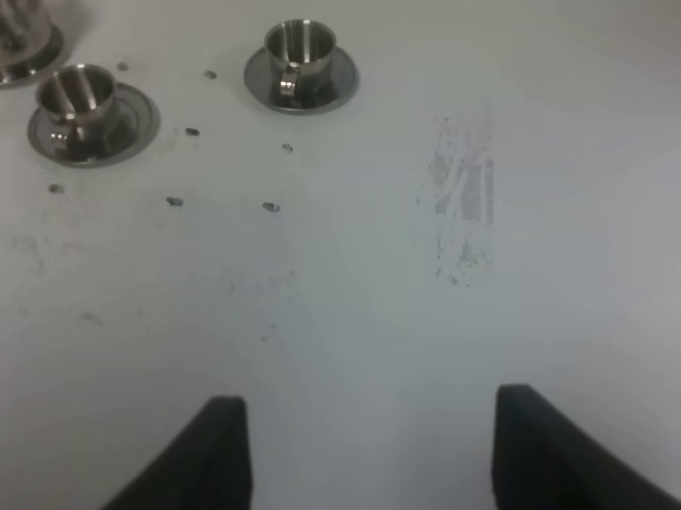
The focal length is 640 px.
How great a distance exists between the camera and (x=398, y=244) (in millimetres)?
472

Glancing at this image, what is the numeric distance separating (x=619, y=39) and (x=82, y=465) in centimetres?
59.2

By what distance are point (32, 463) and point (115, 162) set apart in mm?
243

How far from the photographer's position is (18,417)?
38.8 centimetres

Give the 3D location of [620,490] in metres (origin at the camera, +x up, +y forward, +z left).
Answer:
(-0.029, 0.081, -0.035)

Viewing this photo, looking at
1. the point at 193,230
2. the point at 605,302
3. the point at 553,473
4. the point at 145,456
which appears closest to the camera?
the point at 553,473

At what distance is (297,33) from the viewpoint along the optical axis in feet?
1.87

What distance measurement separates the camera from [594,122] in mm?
553

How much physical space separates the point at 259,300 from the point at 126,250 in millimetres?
108

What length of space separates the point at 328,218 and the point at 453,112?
164 millimetres

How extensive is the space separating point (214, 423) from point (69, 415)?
32.7 centimetres

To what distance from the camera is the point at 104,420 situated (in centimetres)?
38.8

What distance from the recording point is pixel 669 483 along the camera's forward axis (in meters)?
0.37

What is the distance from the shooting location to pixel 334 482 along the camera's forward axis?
14.45 inches

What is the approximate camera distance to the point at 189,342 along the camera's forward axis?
421mm

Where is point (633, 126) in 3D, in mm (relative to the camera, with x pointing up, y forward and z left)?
(113, 551, -251)

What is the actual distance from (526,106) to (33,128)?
41.4 cm

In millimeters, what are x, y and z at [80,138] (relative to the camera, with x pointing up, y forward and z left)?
(94, 506, 202)

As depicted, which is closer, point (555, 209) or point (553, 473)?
point (553, 473)

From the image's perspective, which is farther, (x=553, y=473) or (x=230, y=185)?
(x=230, y=185)

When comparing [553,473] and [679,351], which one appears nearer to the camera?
[553,473]

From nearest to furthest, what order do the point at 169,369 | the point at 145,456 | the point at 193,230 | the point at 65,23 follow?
the point at 145,456 → the point at 169,369 → the point at 193,230 → the point at 65,23

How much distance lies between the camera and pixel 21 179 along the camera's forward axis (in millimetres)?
505
